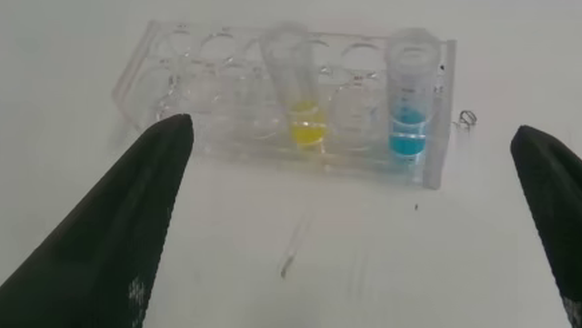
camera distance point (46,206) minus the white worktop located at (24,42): -4.1 inches
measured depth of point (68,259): 3.0 inches
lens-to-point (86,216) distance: 3.4 inches
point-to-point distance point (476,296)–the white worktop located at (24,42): 19.7 inches
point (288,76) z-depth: 10.7 inches
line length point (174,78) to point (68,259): 14.2 inches
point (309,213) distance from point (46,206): 8.6 inches
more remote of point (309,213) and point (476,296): point (309,213)
